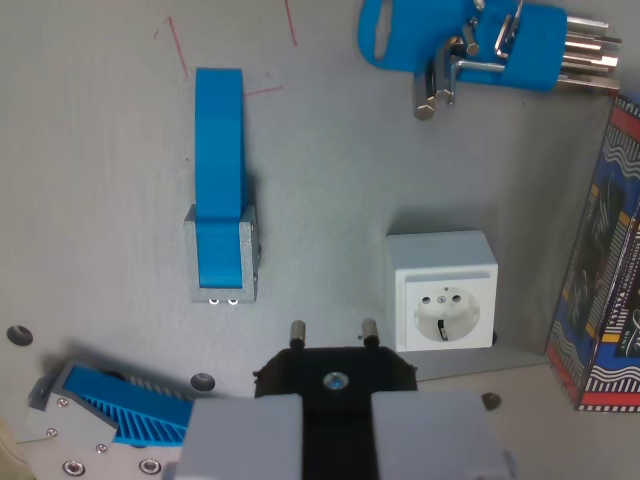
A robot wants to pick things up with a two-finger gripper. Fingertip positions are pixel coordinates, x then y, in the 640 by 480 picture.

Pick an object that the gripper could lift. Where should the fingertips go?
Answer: [[172, 190], [273, 190]]

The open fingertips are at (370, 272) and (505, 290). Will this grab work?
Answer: Yes

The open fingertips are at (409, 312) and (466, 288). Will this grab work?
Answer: No

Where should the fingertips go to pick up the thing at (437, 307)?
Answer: [[373, 289], [501, 284]]

